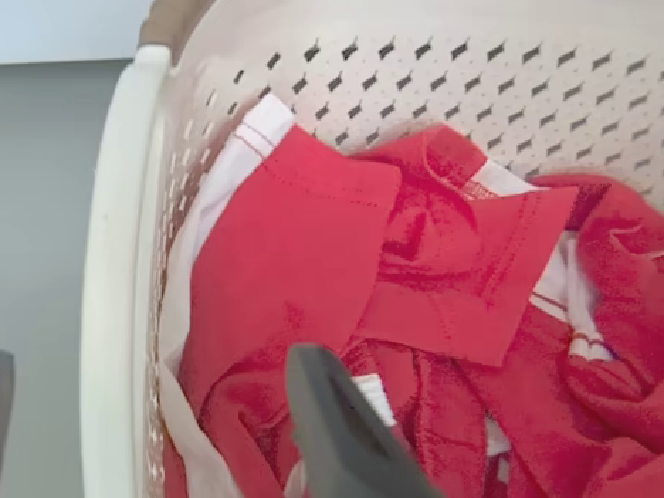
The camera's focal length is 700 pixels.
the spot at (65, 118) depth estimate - 0.287 meters
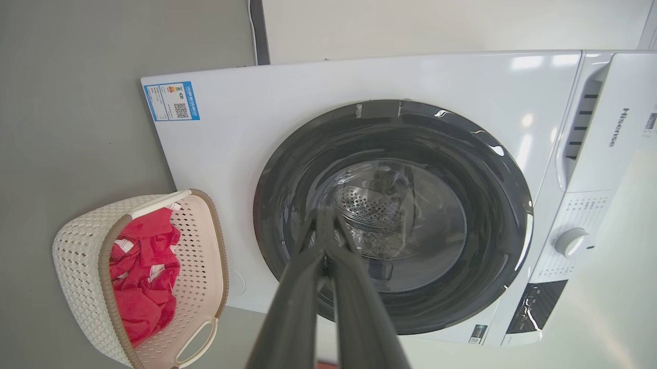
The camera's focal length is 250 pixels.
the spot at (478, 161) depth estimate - 0.395 meters
